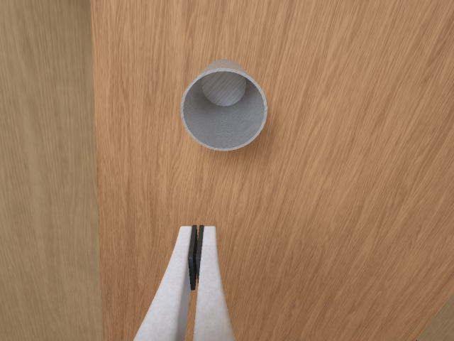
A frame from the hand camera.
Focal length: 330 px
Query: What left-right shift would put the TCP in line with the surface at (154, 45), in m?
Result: left: 0.082m
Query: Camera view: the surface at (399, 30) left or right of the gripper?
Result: right
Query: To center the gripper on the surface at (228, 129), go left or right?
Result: right
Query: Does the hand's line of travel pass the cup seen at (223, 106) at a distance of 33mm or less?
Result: no
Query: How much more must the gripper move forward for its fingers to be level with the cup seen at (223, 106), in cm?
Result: about 34.2cm
